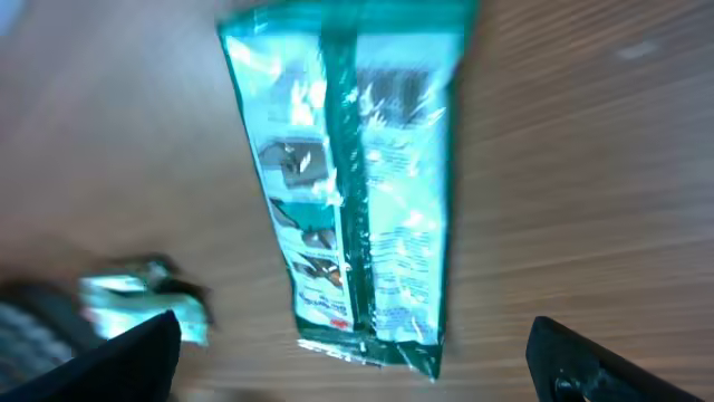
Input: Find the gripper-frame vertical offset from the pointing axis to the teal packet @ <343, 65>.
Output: 55 mm up
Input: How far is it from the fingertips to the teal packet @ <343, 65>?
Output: approximately 154 mm
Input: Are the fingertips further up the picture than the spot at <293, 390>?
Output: yes
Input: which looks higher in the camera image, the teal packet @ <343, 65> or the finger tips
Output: the teal packet @ <343, 65>
